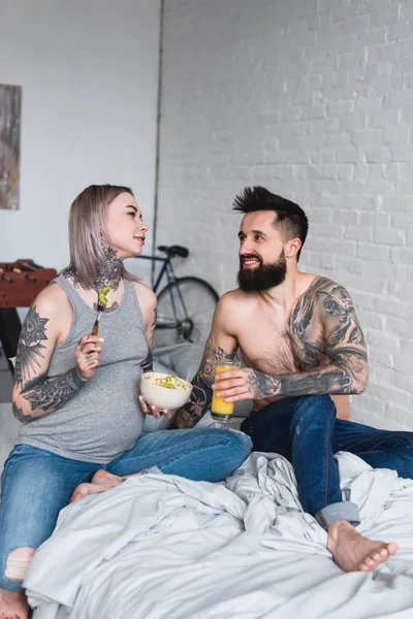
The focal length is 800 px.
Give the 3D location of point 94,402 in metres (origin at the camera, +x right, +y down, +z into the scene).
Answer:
(-0.31, 0.26, 2.19)

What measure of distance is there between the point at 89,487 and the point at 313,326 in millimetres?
962

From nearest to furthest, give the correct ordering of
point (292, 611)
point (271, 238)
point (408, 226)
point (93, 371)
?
point (292, 611) → point (93, 371) → point (271, 238) → point (408, 226)

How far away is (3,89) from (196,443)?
13.0 feet

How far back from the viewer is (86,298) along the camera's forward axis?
7.30ft

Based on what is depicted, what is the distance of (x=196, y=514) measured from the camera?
1.94 metres

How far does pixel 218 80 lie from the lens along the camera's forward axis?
529 cm

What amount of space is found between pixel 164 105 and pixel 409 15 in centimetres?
270

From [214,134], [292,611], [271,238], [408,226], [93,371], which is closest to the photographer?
[292,611]

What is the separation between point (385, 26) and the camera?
3736mm

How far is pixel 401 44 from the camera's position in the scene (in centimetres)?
365

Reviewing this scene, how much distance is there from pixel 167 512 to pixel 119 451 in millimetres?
402

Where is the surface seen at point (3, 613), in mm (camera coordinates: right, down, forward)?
(-513, 768, 2014)

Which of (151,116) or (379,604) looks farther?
(151,116)

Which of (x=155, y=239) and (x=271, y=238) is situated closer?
(x=271, y=238)

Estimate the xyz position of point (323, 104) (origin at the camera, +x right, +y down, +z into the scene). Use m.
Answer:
(0.62, -1.08, 4.20)

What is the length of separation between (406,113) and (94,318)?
2.09 m

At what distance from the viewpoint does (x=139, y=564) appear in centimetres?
174

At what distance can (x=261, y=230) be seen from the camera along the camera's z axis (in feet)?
8.53

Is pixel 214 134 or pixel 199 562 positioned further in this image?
pixel 214 134

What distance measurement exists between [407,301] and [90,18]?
3398 millimetres

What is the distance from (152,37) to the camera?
5977 millimetres

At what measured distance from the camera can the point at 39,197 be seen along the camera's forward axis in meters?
5.69
